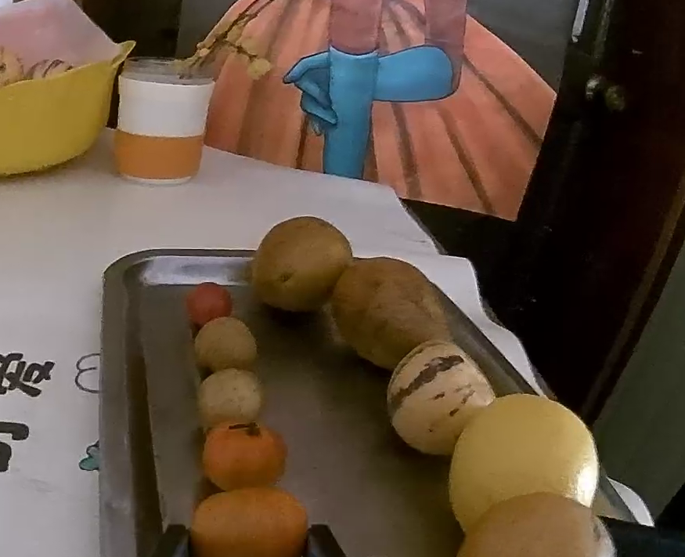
The range from the camera to the metal tray located at <117, 405> is twenty-one centimetres.
The distance from the camera to the small orange located at <244, 456> is nineteen centimetres.
Measured from the camera, the yellow fruit located at <524, 460> is eighteen centimetres away.
The depth of the surface at <405, 89> exceeds that of the brown fruit located at <301, 262> by fifty-six centimetres.
In this image, the depth of the red fruit located at <209, 303> is roughly twenty-nine centimetres.
Along the camera's viewing axis, the yellow bowl located at <12, 119> is forty centimetres out.
Judging by eye, the striped melon located at <440, 395> is twenty-two centimetres from the camera.
The white-and-orange cup located at <160, 127> has a depth from the camera of forty-seven centimetres.
